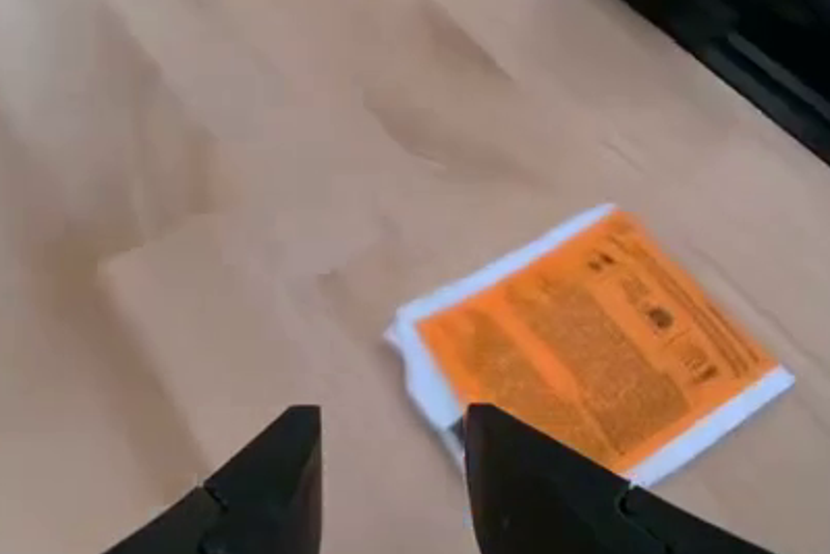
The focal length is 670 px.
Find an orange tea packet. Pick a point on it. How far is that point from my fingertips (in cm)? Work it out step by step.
Where the fingertips would meet: at (397, 439), depth ≈ 11.0 cm
Orange tea packet: at (575, 335), depth ≈ 17.1 cm
Forward = object depth - fingertip depth = 17.1 - 11.0 = 6.1 cm
Right of the fingertips ≈ 5.1 cm
Down from the fingertips ≈ -1.6 cm
Total distance = √(forward² + right² + down²) = √(6.1² + 5.1² + (-1.6)²) = 8.1 cm
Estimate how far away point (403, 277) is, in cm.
18.0
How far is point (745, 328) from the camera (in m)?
0.176
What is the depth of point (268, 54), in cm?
21.7
